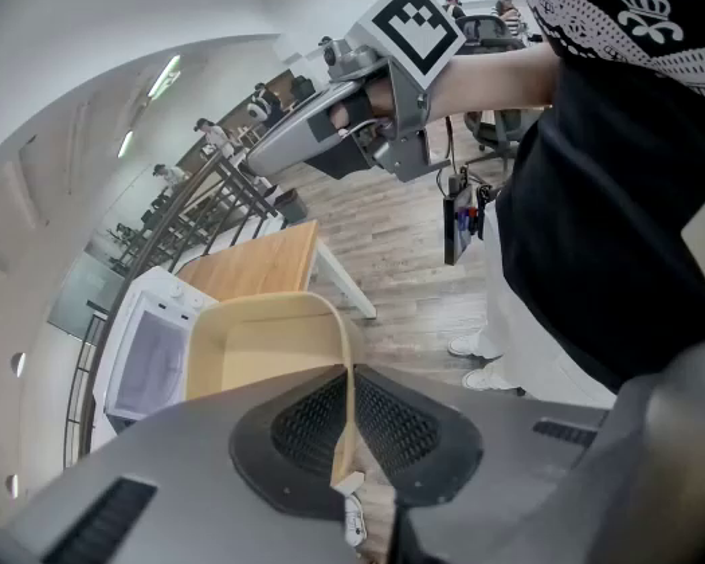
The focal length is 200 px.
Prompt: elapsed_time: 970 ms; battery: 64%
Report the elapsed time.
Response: 970 ms

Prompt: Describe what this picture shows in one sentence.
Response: A wide-angle view from a gripper holding the rim of a pale yellow bin beside a white appliance and a wooden table, with a person in a black top wearing another gripper device and more people working in the background.

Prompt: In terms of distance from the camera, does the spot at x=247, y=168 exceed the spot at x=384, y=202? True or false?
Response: false

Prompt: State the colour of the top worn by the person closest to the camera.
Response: The top is mostly black.

